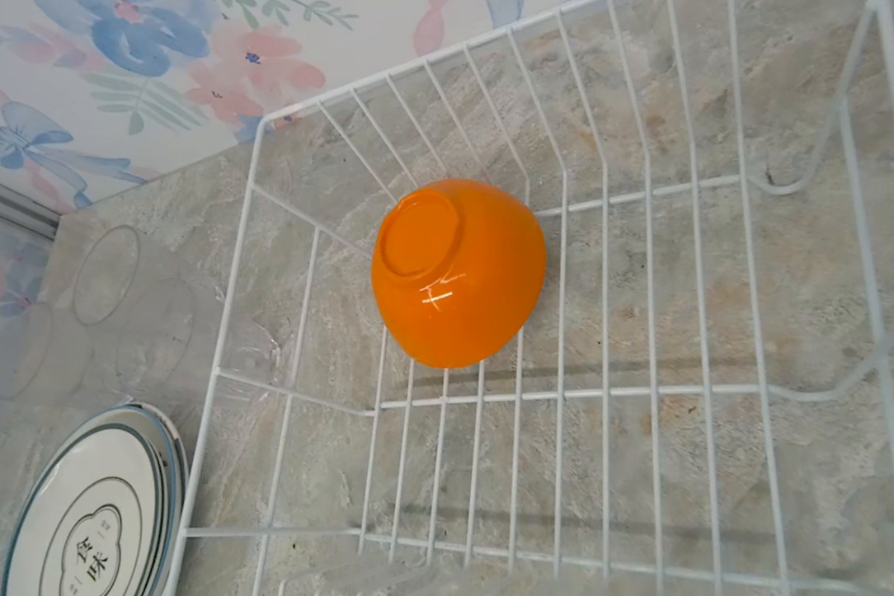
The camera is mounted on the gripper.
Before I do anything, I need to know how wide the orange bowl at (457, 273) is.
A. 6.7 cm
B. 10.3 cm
B.
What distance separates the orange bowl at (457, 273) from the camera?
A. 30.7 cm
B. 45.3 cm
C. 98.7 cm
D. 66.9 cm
A.
